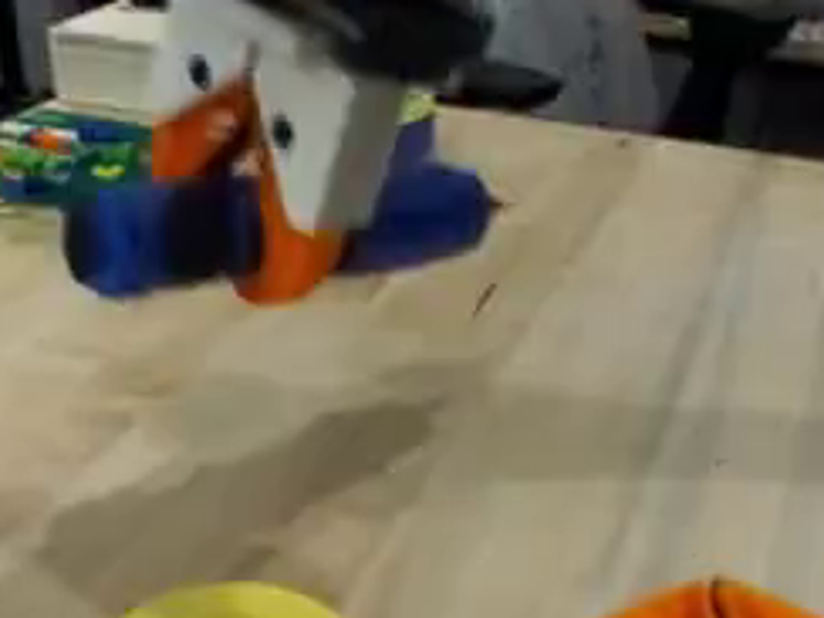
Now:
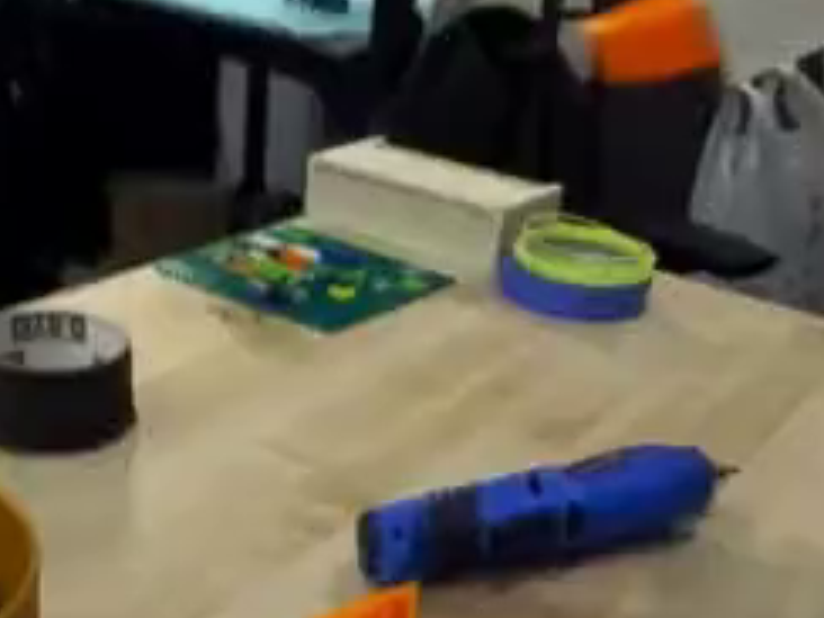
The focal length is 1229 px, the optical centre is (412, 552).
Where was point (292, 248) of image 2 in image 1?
[46, 131]
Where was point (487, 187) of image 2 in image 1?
hidden
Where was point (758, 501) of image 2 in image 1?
[573, 320]
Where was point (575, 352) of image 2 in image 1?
hidden
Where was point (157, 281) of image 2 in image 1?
out of view
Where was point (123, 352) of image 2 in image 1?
out of view
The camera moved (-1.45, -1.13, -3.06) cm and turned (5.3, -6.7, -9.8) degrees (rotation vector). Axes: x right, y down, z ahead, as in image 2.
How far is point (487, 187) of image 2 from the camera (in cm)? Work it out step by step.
Match in image 1: hidden, so can't triangulate
Estimated depth ≈ 99.9 cm
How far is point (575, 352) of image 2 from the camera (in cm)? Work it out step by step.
Match in image 1: hidden, so can't triangulate
Estimated depth ≈ 85.3 cm
